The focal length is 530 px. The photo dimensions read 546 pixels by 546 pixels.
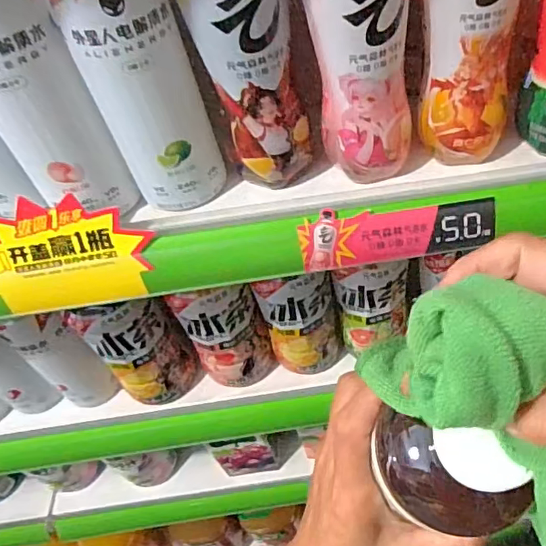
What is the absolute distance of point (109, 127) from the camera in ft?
1.277

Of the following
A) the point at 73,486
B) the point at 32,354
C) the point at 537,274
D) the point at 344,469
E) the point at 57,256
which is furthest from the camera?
the point at 73,486

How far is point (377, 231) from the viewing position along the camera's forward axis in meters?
0.393

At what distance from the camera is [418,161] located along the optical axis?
0.405 meters

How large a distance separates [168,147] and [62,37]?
8.5cm

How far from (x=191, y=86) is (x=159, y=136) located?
1.69 inches

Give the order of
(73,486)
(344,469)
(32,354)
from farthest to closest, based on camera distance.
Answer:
(73,486) → (32,354) → (344,469)

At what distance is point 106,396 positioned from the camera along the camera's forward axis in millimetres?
692

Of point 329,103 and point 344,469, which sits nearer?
point 344,469

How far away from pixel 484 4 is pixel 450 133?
89mm

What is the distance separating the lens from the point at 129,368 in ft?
1.978

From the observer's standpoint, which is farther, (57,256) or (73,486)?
(73,486)

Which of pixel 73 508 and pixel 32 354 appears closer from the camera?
pixel 32 354

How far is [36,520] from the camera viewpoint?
995 millimetres

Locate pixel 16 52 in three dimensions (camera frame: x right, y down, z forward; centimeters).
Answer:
(-14.4, -12.7, 34.0)

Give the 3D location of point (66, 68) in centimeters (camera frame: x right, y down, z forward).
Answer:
(-12.4, -12.7, 36.0)

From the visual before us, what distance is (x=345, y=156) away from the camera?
0.385 meters

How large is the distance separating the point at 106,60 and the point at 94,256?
0.146m

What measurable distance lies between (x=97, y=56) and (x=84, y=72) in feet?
0.073

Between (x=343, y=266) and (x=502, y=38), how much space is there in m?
0.192

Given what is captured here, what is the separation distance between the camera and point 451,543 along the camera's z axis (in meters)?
0.240

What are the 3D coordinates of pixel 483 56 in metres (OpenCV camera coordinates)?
(0.139, -0.141, 0.330)

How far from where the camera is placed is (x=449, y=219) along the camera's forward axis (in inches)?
15.13
